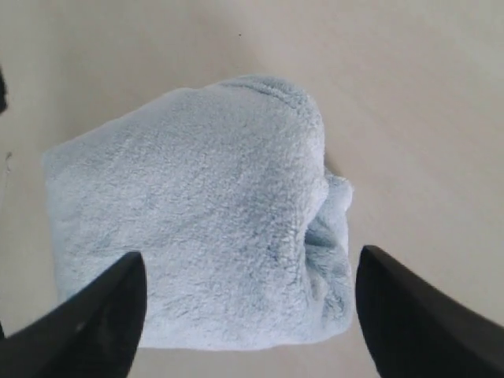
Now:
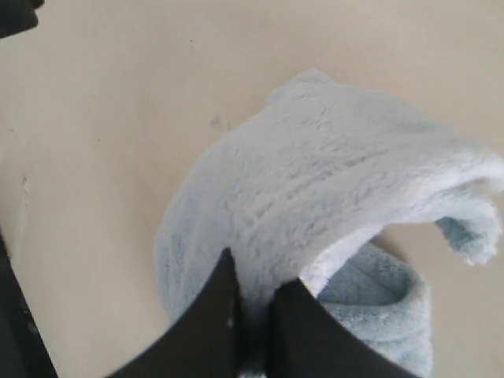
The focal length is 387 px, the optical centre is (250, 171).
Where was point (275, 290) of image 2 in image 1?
on the gripper
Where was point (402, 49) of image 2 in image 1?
[484, 80]
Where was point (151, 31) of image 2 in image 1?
[189, 15]
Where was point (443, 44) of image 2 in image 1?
out of view
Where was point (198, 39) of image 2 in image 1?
[245, 33]
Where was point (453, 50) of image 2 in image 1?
out of view
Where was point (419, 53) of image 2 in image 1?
[503, 88]
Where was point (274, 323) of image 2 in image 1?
on the gripper
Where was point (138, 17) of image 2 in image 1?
out of view
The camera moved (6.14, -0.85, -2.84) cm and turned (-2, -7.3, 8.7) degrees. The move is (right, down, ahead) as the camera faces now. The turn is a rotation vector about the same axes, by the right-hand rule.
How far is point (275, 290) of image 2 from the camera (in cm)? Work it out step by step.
In image 1: it moves with the camera, so can't triangulate
Depth: about 9.0 cm
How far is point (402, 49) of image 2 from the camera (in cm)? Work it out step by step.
In image 1: (484, 80)
Lens distortion: small
With the camera's turn undone = (484, 80) rotated by (2, 7.3, -8.7) degrees = (540, 15)
Shift in x = 540 - 402 = 138 px
Pixels from centre = 540 - 250 = 290 px
Depth = (focal length * move right - pixels from centre * move ahead) / shift = (387 * 6.14 - 290 * (-2.84)) / 138 = (2376.18 - (-823.6)) / 138 = 3199.78 / 138 = 23.2 cm
